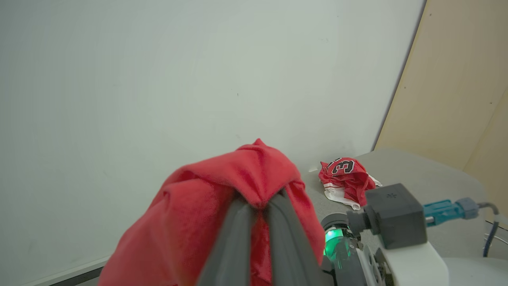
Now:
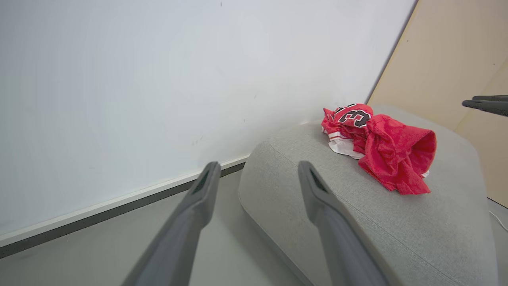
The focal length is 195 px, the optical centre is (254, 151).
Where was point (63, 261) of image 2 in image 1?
out of view
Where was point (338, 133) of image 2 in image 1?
[330, 184]
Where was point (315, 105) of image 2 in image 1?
[323, 151]
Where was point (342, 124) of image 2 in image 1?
[334, 175]
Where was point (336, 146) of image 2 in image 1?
[330, 194]
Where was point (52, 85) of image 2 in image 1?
[127, 160]
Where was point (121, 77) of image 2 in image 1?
[169, 150]
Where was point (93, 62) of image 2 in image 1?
[153, 143]
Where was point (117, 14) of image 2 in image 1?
[169, 112]
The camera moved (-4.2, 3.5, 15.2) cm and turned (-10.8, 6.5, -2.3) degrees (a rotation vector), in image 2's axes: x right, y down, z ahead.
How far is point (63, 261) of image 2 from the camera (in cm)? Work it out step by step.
Same point in image 1: out of view, so can't triangulate
Estimated depth ≈ 45.5 cm
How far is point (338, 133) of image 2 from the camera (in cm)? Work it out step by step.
Same point in image 1: (330, 184)
Lens distortion: small
Corrected for the turn = (330, 184) rotated by (10.8, -6.5, 2.3) degrees = (304, 149)
Disparity in x = 304 − 338 = -34 px
Pixels from centre = 304 − 254 = 50 px
Depth = (focal length × move right − pixels from centre × move ahead) ÷ disparity = (195 × (-4.2) − 50 × 15.2) ÷ (-34) = (-819 − 760) ÷ (-34) = -1579 ÷ (-34) = 46.4 cm
